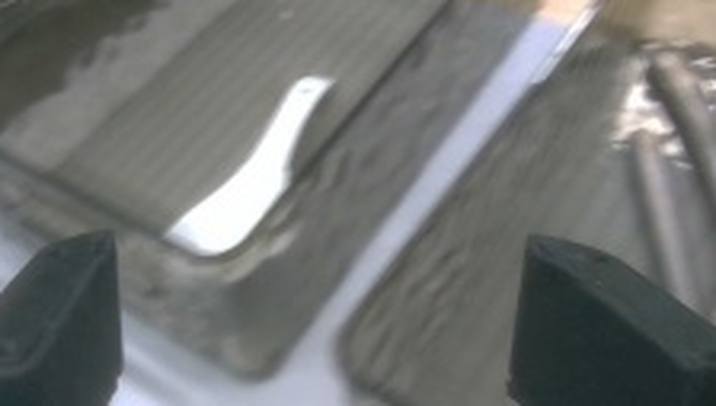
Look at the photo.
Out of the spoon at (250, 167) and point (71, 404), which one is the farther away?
The spoon at (250, 167) is more distant.
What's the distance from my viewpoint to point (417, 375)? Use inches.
Roughly 9.5 in from the viewpoint.
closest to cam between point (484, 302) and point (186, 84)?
It looks like point (484, 302) is nearer.
